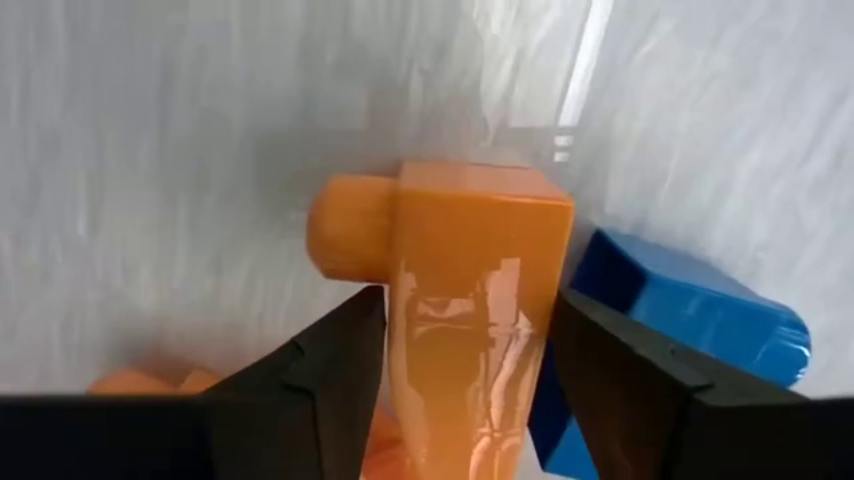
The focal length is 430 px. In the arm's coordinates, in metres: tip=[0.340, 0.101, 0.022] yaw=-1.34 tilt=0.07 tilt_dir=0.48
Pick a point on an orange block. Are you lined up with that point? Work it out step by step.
Orange block: at (474, 307)
Where the gripper would land: (465, 313)
Offset right in the image: about 0.001 m
Offset up in the image: about 0.007 m
Image right, in the arm's axes = (cos(yaw), sin(yaw)) = (cos(-1.34), sin(-1.34)) = (0.229, -0.973)
Image up, in the arm's axes = (-sin(yaw), cos(yaw)) = (0.973, 0.229)
Move = offset right * image right + offset up * image up = 0.001 * (0.229, -0.973) + 0.007 * (0.973, 0.229) = (0.007, 0.001) m
New position = tip + move = (0.340, 0.101) + (0.007, 0.001) = (0.347, 0.102) m
Length of the move = sqrt(0.007^2 + 0.001^2) = 0.007 m
Lined up (within 0.02 m)? 0.007 < 0.02, so yes
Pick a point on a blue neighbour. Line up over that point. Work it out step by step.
Blue neighbour: at (681, 320)
Where the gripper would land: (465, 313)
Offset right in the image: about 0.050 m
Offset up in the image: about 0.000 m
Image right, in the arm's axes = (cos(yaw), sin(yaw)) = (cos(-1.34), sin(-1.34)) = (0.229, -0.973)
Image up, in the arm's axes = (-sin(yaw), cos(yaw)) = (0.973, 0.229)
Move = offset right * image right + offset up * image up = 0.050 * (0.229, -0.973) + 0.000 * (0.973, 0.229) = (0.011, -0.049) m
New position = tip + move = (0.340, 0.101) + (0.011, -0.049) = (0.351, 0.052) m
Length of the move = sqrt(0.011^2 + (-0.049)^2) = 0.050 m
Lined up already (within 0.02 m)? 0.050 >= 0.02, so no
